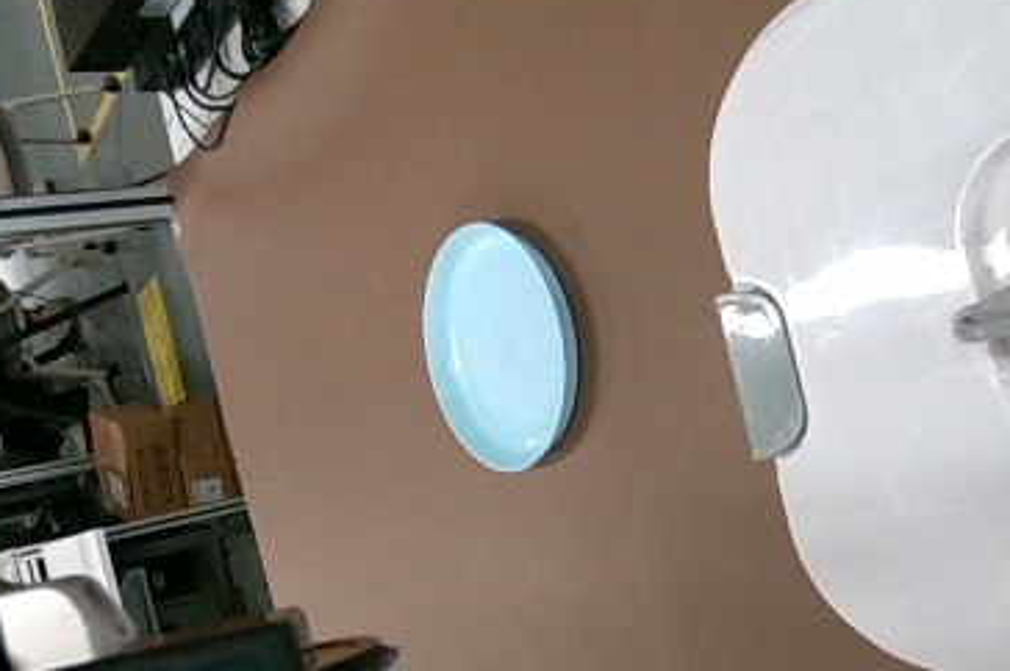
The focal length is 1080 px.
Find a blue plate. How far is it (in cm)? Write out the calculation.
Position in the image: (503, 353)
Endpoints: (499, 228), (499, 469)
Apparent span = 469 - 228 = 241 px
Physical span ≈ 18.2 cm
Depth = focal length · physical span / apparent span = 1080 · 18.2 / 241 = 81.6 cm
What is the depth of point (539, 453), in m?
0.78
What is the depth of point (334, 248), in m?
1.01
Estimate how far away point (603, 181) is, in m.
0.68
